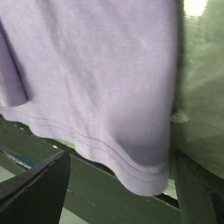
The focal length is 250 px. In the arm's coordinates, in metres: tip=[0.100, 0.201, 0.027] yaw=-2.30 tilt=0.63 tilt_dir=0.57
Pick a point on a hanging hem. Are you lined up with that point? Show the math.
Hanging hem: at (144, 174)
Spot straight below the gripper: (128, 149)
Error right in the picture ~ 0.013 m
Error up in the picture ~ -0.012 m
Picture right, in the arm's axes = (cos(yaw), sin(yaw)) = (cos(-2.30), sin(-2.30)) = (-0.666, -0.746)
Picture up, in the arm's axes = (-sin(yaw), cos(yaw)) = (0.746, -0.666)
Move = error right * picture right + error up * picture up = 0.013 * (-0.666, -0.746) + (-0.012) * (0.746, -0.666) = (-0.018, -0.002) m
Target = tip + move = (0.100, 0.201) + (-0.018, -0.002) = (0.082, 0.199) m
Length of the move = sqrt((-0.018)**2 + (-0.002)**2) = 0.018 m
Lined up (within 0.02 m)? 0.018 < 0.02, so yes
